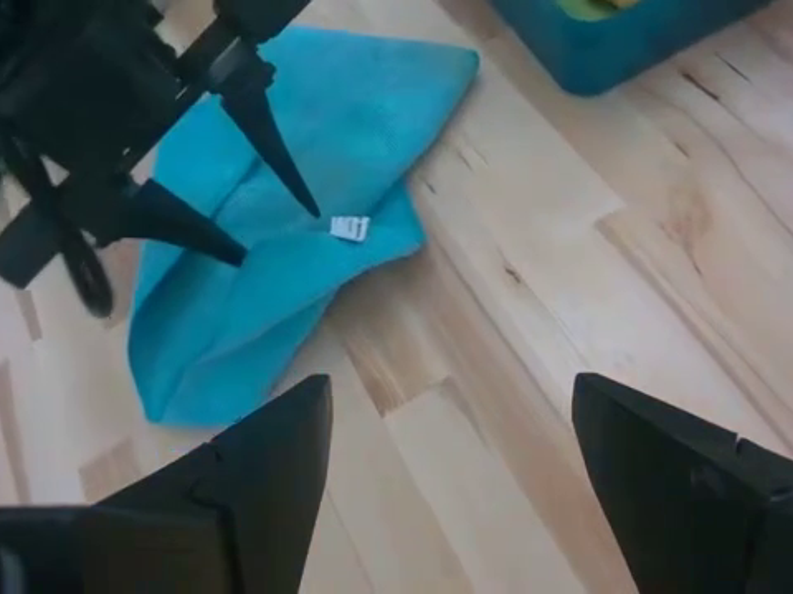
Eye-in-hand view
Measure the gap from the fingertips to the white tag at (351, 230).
~20.0 cm

